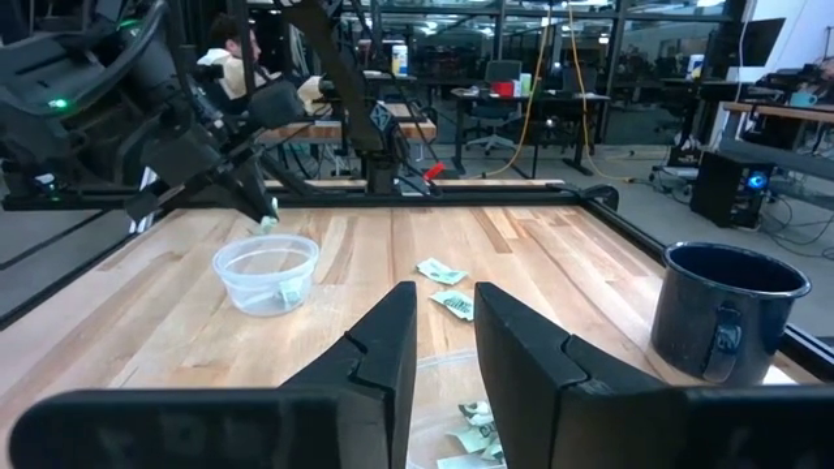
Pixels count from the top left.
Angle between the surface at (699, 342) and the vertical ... 1°
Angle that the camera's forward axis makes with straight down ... 68°
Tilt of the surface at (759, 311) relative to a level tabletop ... 89°
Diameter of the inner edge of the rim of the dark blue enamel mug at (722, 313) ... 89 millimetres
